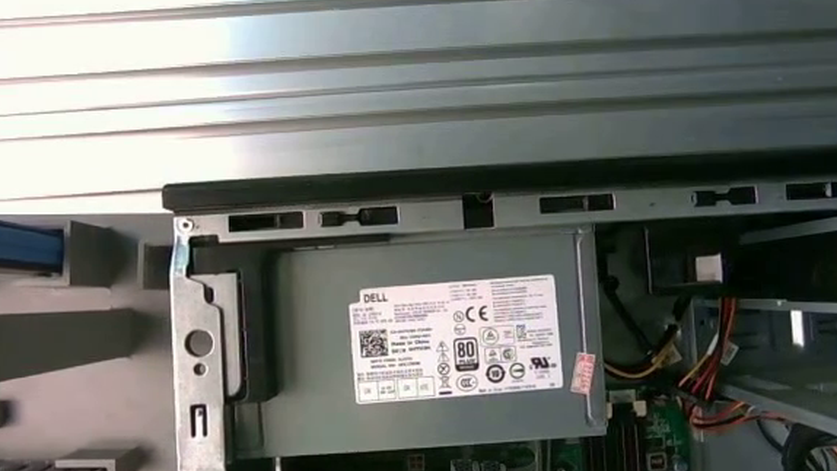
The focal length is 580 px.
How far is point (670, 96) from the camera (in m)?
0.382
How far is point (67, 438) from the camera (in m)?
0.361
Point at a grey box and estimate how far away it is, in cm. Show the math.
Location: (314, 417)
Opposite edges: (277, 351), (598, 330)
Size in pixels = √((598 - 277)² + (351 - 330)²) = 322 px
Real size ≈ 12.0 cm
Depth = focal length × real size / size in pixels = 580 × 12.0 / 322 = 21.6 cm
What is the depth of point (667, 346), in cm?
30.6
